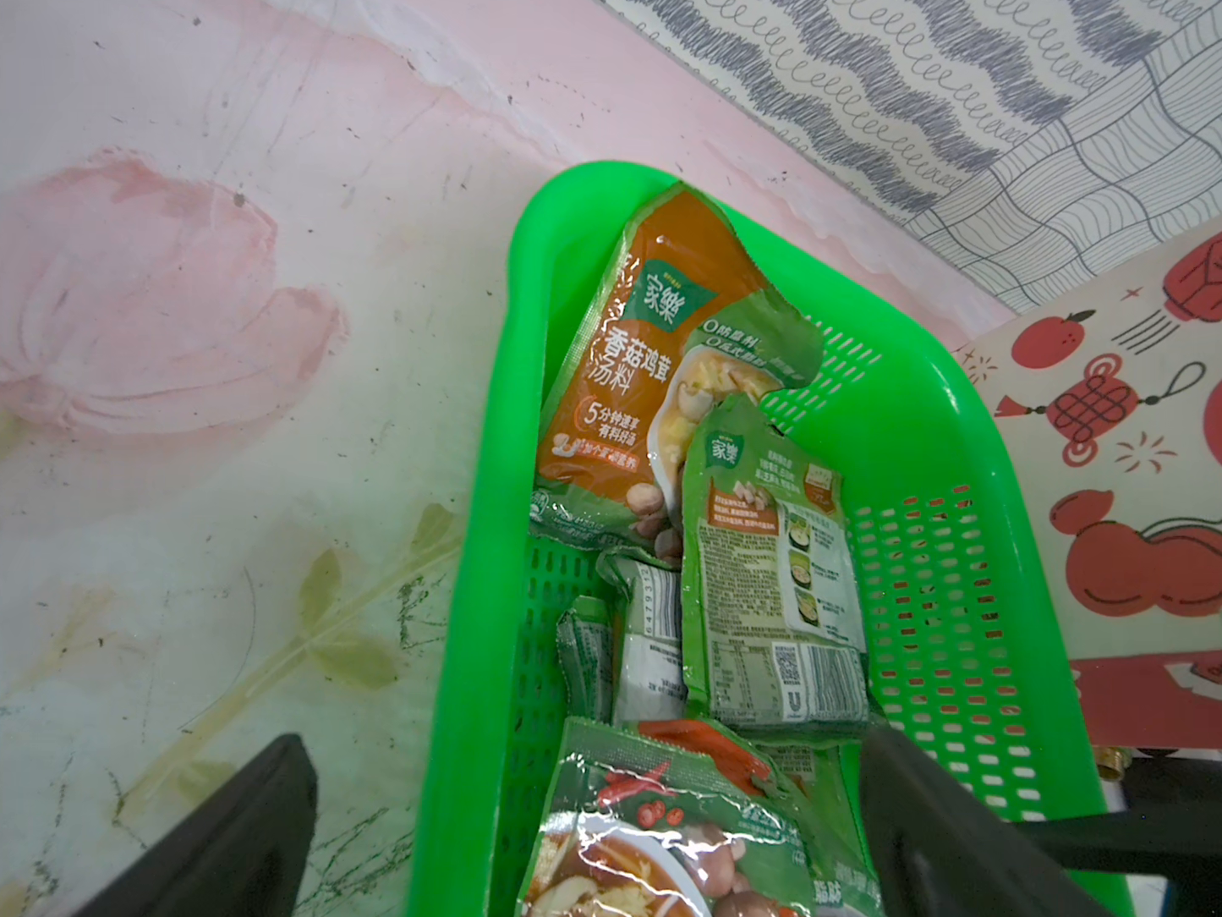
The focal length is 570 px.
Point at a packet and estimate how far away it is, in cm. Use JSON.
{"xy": [691, 332], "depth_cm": 26.2}
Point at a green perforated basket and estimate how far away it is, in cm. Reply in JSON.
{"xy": [972, 678], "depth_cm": 25.5}
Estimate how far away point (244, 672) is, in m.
0.182
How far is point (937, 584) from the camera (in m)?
0.278
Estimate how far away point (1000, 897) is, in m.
0.064
